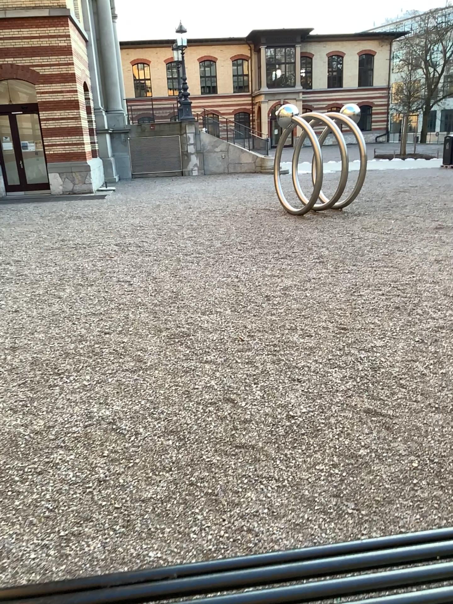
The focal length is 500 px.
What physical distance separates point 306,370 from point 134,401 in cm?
123

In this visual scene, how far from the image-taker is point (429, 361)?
3.65m

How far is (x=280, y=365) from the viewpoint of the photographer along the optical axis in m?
3.67

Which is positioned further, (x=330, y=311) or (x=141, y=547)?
(x=330, y=311)

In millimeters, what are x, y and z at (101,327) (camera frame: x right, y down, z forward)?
(-1116, 293, 4504)

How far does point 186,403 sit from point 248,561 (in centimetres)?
183

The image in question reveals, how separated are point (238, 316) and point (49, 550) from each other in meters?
2.87

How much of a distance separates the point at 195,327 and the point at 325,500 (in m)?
2.35

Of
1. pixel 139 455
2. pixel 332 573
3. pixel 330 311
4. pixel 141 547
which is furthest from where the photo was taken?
pixel 330 311

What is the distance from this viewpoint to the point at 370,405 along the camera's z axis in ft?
10.1

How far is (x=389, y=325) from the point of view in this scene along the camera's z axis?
14.1 feet

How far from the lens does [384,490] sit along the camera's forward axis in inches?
91.9

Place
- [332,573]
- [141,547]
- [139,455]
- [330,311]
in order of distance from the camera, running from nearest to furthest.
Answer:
[332,573] < [141,547] < [139,455] < [330,311]

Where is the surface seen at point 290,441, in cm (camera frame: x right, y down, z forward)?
(36, 80, 275)

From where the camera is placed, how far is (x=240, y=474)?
2.50 m

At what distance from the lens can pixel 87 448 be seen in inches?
108

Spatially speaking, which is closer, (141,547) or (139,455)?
(141,547)

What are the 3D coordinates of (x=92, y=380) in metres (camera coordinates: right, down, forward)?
(-0.94, 0.60, 3.54)

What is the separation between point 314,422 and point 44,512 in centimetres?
150

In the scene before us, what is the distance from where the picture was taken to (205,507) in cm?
228

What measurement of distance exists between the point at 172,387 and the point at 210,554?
1495 millimetres

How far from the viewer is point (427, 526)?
209cm
